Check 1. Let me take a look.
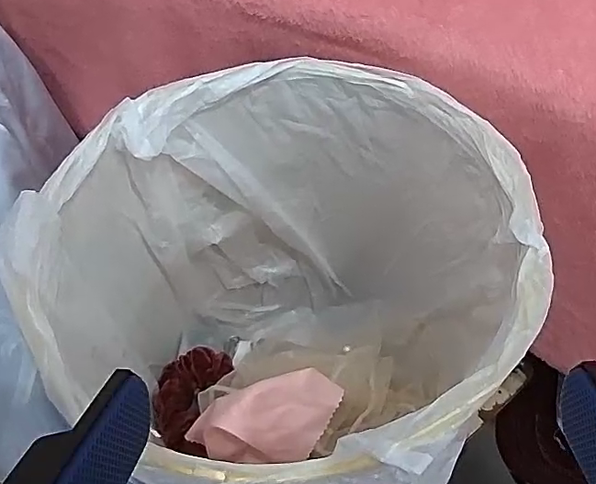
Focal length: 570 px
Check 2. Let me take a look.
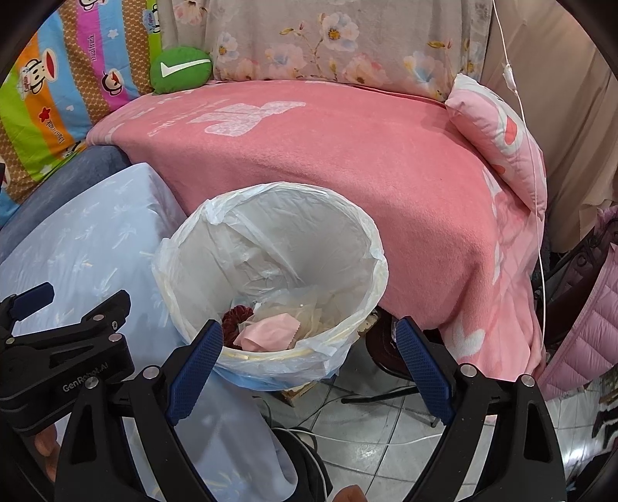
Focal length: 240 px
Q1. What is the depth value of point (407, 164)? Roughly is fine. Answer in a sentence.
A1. The camera is 34cm from point (407, 164).

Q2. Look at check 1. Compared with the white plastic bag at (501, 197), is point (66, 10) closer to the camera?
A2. no

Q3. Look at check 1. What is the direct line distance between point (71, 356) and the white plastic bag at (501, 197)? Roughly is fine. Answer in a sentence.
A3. They're about 22cm apart.

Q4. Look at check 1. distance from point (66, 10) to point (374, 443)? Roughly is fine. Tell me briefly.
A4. Best guess: 46cm.

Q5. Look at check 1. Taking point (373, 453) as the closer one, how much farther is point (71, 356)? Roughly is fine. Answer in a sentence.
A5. I'd say 5cm.

